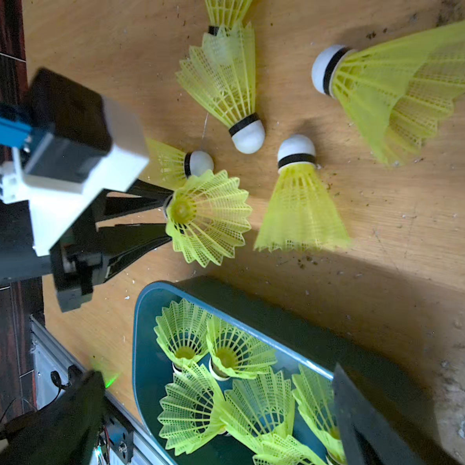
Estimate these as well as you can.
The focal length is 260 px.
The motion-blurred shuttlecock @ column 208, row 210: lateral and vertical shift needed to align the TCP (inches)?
Left: 0.1 in; up: 0.5 in

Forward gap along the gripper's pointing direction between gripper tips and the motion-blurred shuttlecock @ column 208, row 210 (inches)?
Approximately 5.1 in

